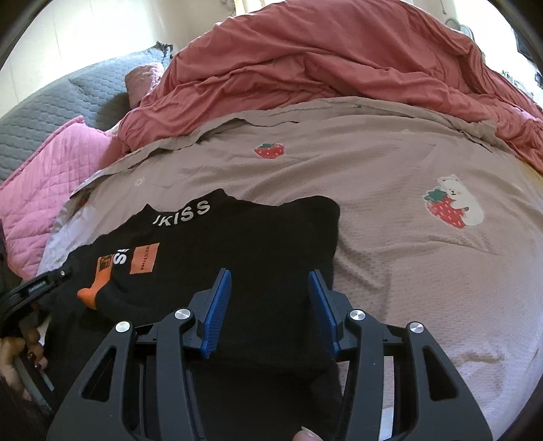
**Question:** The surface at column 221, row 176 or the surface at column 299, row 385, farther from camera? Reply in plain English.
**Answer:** The surface at column 221, row 176 is farther.

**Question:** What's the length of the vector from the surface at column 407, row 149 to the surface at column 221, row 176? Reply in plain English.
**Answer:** The distance is about 32.2 centimeters.

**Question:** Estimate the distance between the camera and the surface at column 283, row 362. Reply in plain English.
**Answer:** Roughly 12.6 centimeters from the viewpoint.

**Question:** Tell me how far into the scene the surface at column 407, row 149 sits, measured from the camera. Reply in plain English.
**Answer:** Roughly 28.2 centimeters from the viewpoint.

